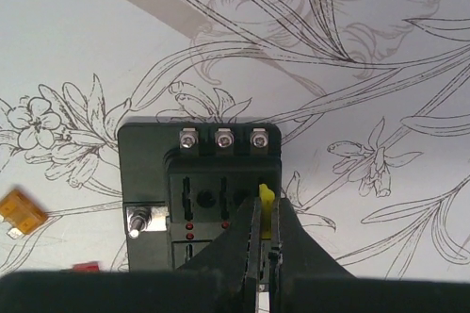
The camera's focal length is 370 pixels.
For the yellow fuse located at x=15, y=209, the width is 19 millimeters.
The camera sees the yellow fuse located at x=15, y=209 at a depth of 163 millimeters.
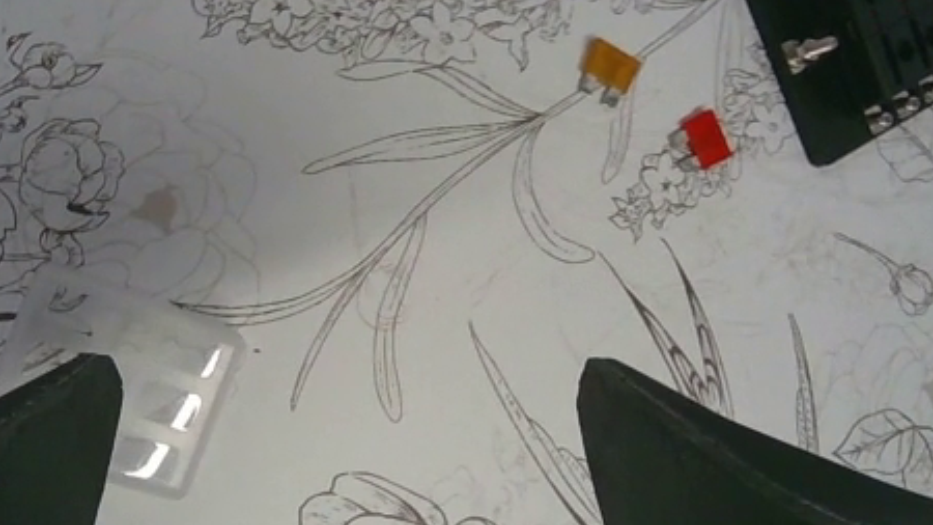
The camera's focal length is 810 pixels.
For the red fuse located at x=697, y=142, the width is 19 millimeters.
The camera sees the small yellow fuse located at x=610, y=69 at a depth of 277 millimeters.
